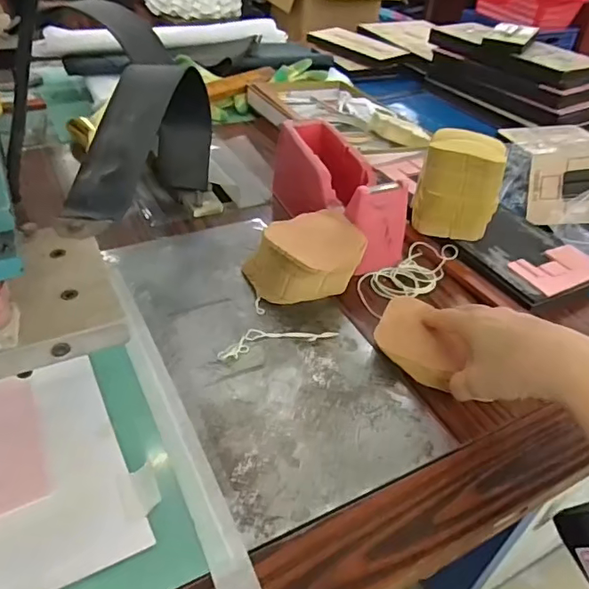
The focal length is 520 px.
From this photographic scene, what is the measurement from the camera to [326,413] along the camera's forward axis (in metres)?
0.41

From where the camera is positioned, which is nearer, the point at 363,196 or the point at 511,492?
the point at 511,492

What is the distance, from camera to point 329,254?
47.6 cm

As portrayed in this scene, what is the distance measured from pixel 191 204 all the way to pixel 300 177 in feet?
0.43

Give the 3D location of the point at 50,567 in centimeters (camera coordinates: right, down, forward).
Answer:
(-14.2, 15.8, 29.9)

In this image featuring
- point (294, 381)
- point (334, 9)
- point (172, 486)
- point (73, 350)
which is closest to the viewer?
point (73, 350)

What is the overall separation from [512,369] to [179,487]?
236mm

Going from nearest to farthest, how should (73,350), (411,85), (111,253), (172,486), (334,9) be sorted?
(73,350) < (172,486) < (111,253) < (411,85) < (334,9)

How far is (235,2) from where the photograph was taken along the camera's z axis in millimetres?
2142

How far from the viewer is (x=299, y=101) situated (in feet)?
2.82

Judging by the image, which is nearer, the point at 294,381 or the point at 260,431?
the point at 260,431

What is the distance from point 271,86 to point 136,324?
0.57 meters

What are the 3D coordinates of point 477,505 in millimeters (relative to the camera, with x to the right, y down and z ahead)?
(125, 145, 353)

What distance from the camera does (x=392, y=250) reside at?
1.793 feet

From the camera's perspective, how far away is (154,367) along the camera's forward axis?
1.396 ft

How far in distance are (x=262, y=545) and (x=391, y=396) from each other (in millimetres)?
157

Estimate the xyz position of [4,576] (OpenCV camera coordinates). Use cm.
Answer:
(-16.5, 16.1, 29.5)

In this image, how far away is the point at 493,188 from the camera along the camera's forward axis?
1.746ft

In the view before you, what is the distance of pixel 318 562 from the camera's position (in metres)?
0.32

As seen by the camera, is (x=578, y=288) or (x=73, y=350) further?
(x=578, y=288)

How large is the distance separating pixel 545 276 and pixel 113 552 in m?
0.45

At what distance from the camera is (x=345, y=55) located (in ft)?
3.51

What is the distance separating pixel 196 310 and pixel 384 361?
0.18m
